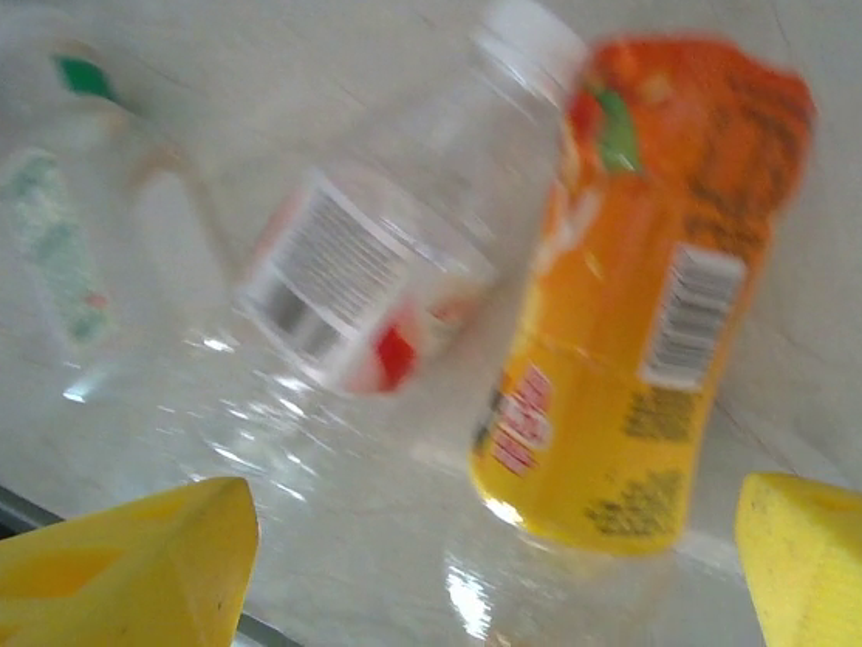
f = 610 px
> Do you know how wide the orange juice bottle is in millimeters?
52 millimeters.
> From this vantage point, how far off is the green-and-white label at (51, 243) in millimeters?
216 millimeters.
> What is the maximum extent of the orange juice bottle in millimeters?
121 millimeters.
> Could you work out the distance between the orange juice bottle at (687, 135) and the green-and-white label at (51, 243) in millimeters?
217 millimeters.
